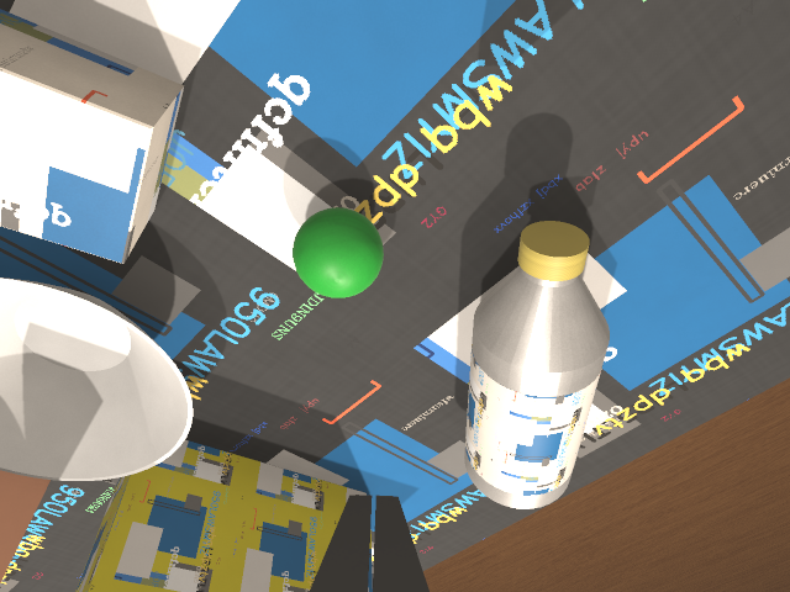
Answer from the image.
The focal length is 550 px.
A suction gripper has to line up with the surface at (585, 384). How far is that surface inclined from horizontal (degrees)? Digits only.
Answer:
30
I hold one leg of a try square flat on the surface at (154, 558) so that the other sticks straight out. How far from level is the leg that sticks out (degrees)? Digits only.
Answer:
0
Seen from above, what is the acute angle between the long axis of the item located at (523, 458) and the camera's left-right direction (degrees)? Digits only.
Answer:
88
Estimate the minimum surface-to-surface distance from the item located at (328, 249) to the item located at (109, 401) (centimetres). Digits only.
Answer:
7.1
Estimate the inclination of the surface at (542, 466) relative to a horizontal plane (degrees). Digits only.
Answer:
3
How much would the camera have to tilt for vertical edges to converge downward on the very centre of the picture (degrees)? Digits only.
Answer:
39
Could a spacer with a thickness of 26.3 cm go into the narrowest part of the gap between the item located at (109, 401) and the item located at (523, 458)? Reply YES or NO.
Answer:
NO
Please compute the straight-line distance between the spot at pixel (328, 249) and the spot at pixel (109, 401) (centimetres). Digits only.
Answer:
17.9
